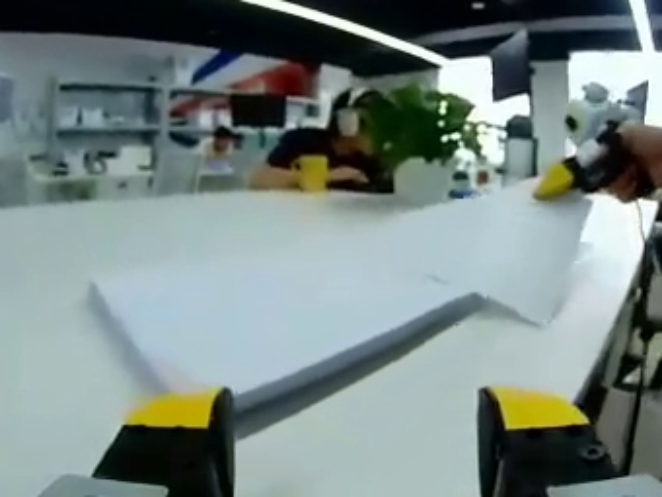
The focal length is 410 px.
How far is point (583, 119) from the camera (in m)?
0.44
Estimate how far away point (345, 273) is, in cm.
36.6
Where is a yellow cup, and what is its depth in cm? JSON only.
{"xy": [312, 166], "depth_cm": 135.8}
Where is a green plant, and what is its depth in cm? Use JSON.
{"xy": [411, 121], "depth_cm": 93.7}
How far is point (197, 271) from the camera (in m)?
0.34
